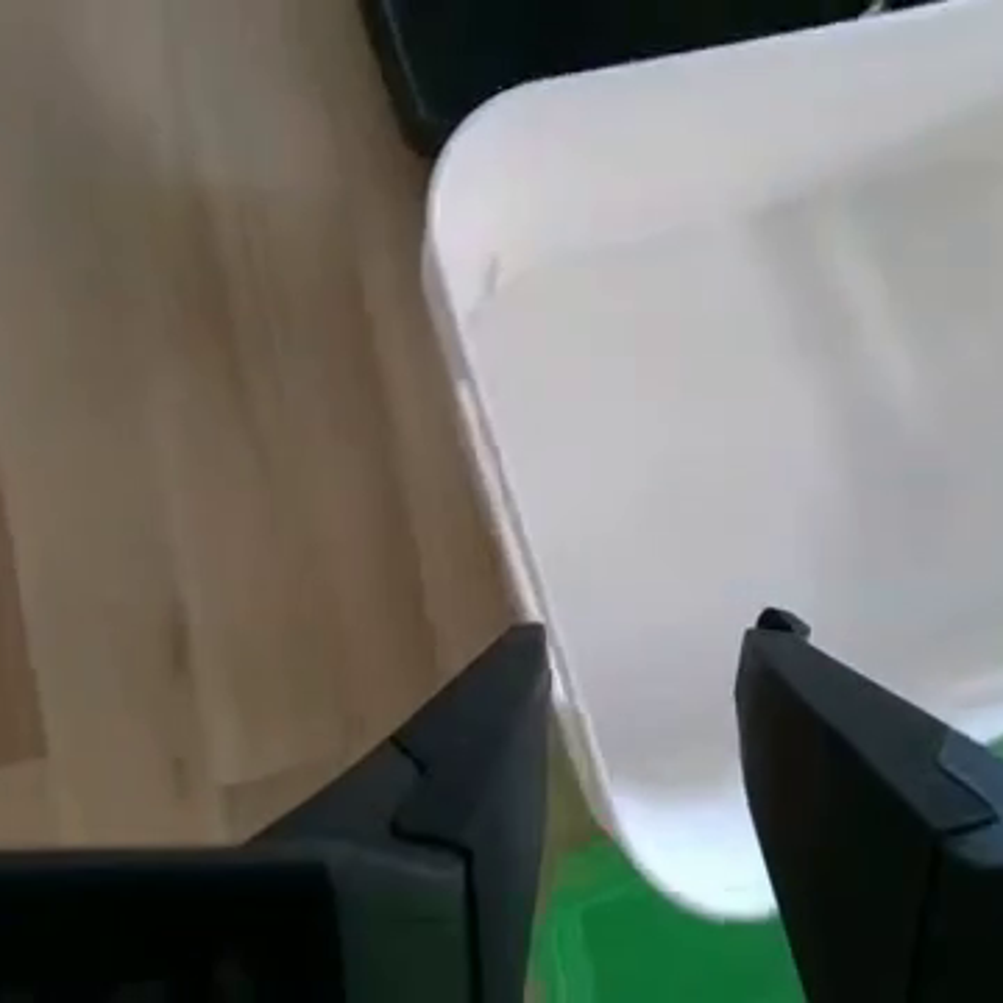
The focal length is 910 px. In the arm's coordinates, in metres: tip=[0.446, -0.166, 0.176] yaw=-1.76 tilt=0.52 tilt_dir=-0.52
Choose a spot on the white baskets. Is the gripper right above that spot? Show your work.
White baskets: pixel (909, 394)
Spot straight below the gripper: (490, 637)
Error right in the picture ≈ 0.126 m
Error up in the picture ≈ 0.076 m
Picture right, in the arm's axes = (cos(yaw), sin(yaw)) = (cos(-1.76), sin(-1.76)) = (-0.188, -0.982)
Picture up, in the arm's axes = (-sin(yaw), cos(yaw)) = (0.982, -0.188)
Move = error right × picture right + error up × picture up = 0.126 × (-0.188, -0.982) + 0.076 × (0.982, -0.188) = (0.051, -0.138) m
Target = tip + move = (0.446, -0.166) + (0.051, -0.138) = (0.497, -0.304) m
Length of the move = √(0.051² + (-0.138)²) = 0.147 m
Lined up (within 0.02 m)? 0.147 ≥ 0.02, so no
